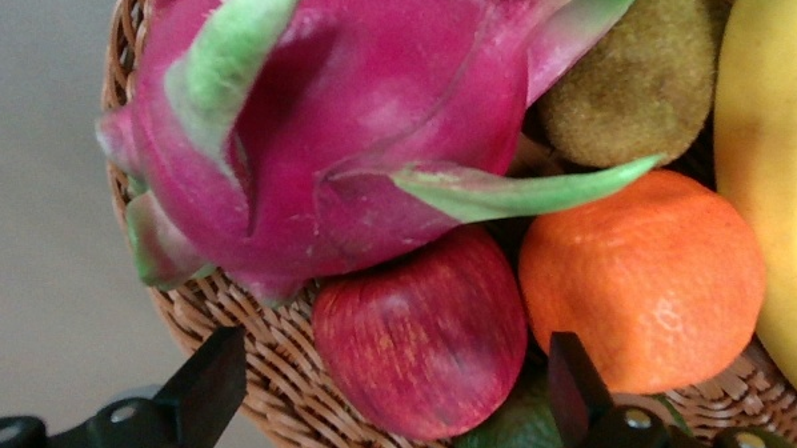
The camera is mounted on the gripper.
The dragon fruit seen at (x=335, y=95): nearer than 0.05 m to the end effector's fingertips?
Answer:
no
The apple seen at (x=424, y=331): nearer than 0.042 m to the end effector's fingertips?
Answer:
yes
